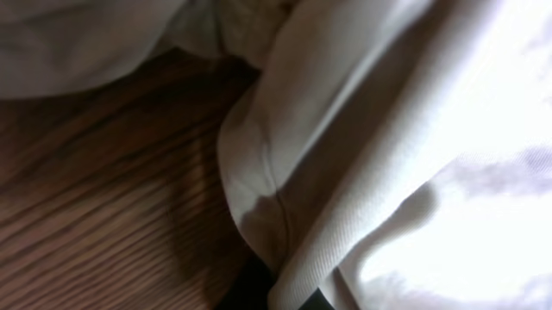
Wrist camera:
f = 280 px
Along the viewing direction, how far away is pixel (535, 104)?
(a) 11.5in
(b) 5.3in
(b)
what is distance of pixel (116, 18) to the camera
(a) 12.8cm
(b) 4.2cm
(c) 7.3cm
(c)
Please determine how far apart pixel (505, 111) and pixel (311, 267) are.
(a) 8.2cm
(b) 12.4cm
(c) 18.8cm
(b)
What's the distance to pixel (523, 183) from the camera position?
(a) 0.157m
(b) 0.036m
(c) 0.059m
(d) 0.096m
(a)
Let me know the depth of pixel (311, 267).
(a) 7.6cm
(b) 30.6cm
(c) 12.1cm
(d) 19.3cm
(a)
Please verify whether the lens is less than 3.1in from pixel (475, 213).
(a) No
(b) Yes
(a)
